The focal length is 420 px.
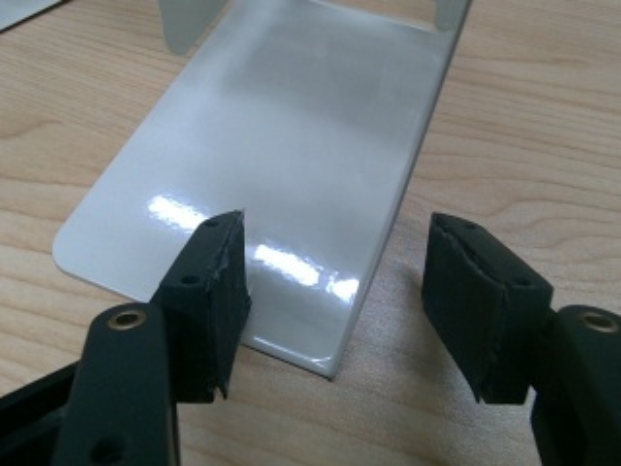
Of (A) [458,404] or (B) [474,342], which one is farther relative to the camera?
(A) [458,404]

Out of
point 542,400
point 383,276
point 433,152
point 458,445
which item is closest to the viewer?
point 542,400

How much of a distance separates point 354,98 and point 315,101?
14mm

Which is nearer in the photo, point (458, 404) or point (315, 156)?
point (458, 404)

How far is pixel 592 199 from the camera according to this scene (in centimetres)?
12.6

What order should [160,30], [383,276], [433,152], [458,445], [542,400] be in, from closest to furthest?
1. [542,400]
2. [458,445]
3. [383,276]
4. [433,152]
5. [160,30]

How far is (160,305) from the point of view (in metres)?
0.065

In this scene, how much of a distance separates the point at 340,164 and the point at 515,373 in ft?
0.258

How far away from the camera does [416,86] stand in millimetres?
149

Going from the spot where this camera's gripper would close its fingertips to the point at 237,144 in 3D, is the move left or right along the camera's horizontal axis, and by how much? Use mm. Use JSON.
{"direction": "left", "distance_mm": 30}

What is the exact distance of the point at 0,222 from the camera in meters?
0.121

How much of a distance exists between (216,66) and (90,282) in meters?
0.087

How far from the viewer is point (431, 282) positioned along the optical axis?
0.096m

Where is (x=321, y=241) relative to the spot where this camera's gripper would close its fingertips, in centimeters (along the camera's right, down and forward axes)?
(-0.4, -0.4, 0.4)

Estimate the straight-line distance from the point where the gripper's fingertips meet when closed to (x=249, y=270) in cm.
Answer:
2.3

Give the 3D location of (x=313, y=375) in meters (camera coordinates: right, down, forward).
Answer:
(0.001, 0.034, 0.100)

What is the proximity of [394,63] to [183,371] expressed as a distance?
132mm

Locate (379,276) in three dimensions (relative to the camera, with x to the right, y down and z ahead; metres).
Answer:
(0.018, 0.012, 0.113)

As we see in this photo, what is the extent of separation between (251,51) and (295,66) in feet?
0.062

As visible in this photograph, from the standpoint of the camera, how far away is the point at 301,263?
0.114m

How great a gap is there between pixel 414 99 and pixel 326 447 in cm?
11.1

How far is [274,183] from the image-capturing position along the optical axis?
0.415ft

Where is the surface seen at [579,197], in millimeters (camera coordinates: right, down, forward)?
(80, -11, 127)

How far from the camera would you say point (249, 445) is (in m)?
0.093

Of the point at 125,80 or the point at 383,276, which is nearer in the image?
the point at 383,276

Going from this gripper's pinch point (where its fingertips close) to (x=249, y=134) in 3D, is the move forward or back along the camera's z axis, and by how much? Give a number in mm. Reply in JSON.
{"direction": "forward", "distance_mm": 24}

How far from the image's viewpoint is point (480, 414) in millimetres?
96
